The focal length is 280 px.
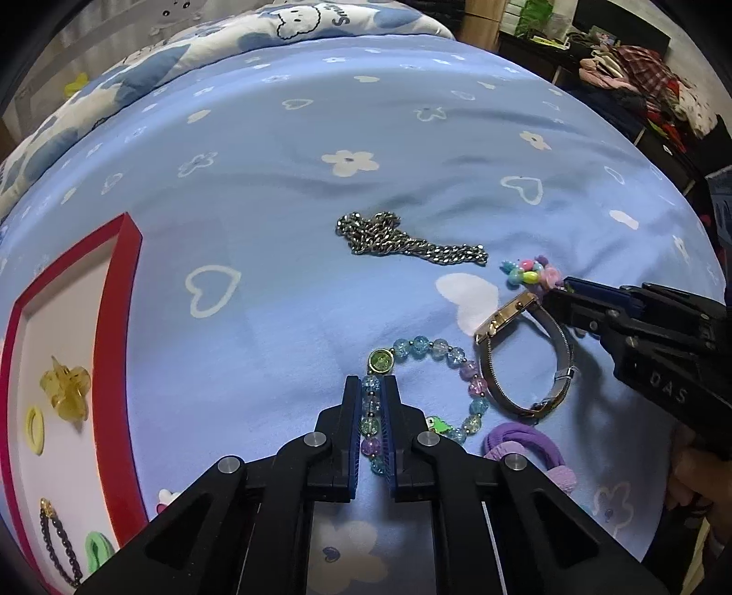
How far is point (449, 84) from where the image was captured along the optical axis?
0.31m

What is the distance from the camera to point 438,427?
0.10 m

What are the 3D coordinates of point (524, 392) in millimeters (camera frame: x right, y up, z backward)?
(70, -35, -111)

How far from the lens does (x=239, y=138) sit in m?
0.20

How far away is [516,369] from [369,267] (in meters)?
0.09

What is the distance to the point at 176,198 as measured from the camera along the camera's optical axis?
16.7 cm

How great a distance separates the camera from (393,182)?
17.6 cm

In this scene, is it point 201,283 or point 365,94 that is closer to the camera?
point 201,283

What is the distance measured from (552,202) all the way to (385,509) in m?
0.23

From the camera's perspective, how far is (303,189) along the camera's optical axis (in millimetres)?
169

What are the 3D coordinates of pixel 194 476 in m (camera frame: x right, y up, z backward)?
(-0.074, -0.068, -0.088)

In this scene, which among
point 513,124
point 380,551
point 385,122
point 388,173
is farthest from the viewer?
point 513,124

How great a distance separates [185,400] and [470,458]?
11.6 cm

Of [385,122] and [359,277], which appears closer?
[359,277]

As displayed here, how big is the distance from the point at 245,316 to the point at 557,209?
22.7 cm

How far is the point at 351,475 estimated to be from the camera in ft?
0.22

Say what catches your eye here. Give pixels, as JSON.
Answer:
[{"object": "green band", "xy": [99, 549]}, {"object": "yellow ring band", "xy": [34, 428]}, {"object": "pale blue-and-lilac glass bead bracelet", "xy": [423, 398]}, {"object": "red-framed white tray", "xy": [117, 330]}, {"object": "silver curb chain", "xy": [403, 243]}, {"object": "dark bead bracelet", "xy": [57, 545]}]

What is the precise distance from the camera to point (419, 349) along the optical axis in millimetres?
119
